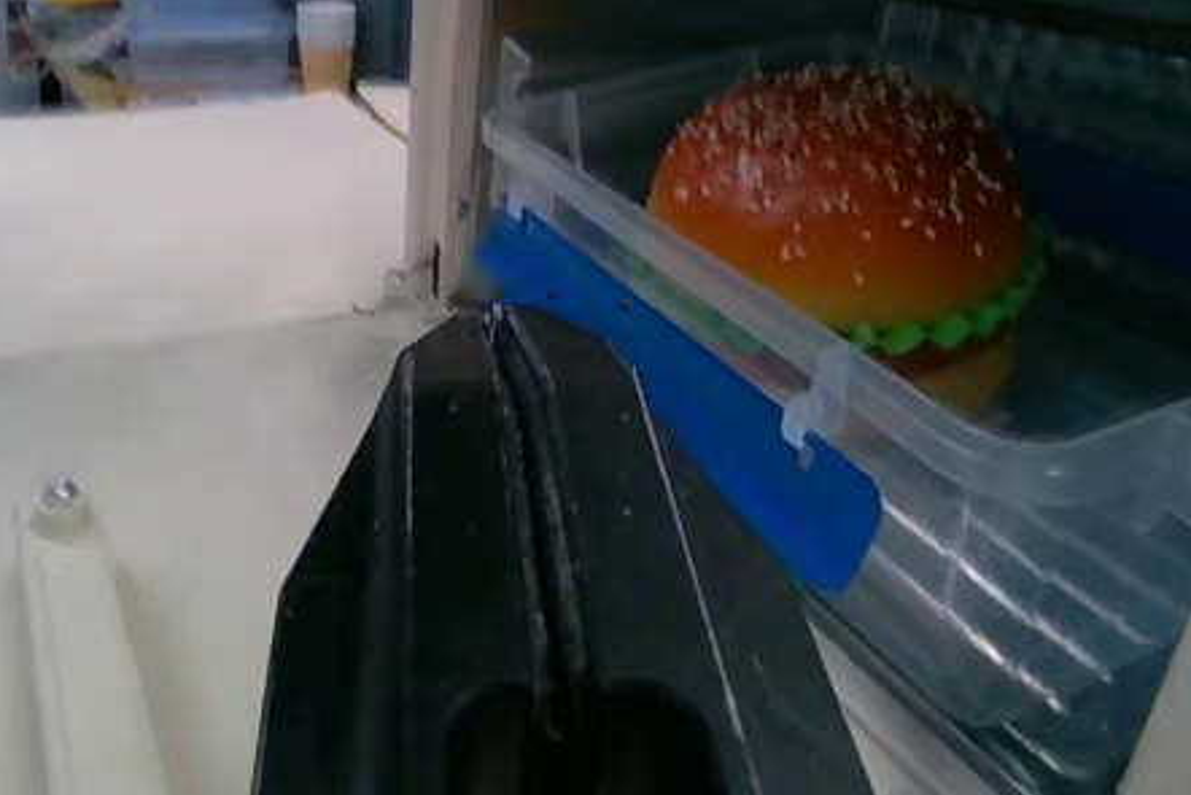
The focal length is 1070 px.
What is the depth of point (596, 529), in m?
0.064
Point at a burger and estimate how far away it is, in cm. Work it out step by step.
Position in the image: (842, 189)
Opposite edges: (712, 99), (1028, 300)
Size in pixels = √((1028 − 712)² + (300 − 99)²) = 375 px
True size ≈ 9.4 cm
Distance = focal length × true size / size in pixels = 1070 × 9.4 / 375 = 26.8 cm
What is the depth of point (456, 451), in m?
0.070
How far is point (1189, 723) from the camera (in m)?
0.150
